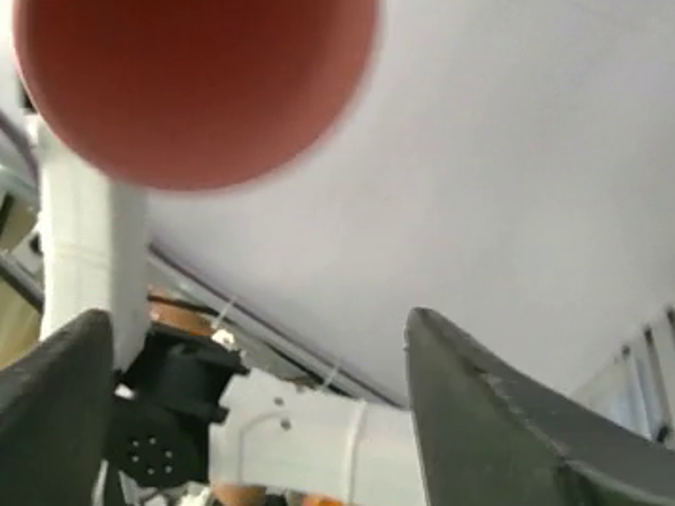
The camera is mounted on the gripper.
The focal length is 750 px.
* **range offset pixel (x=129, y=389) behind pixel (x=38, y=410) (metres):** 0.38
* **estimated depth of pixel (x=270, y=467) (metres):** 0.47
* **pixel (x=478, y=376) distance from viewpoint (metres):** 0.11
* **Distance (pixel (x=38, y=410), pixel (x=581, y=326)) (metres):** 0.73
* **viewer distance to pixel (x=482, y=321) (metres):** 0.79
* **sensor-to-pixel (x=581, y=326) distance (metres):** 0.77
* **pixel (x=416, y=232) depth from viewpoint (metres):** 0.76
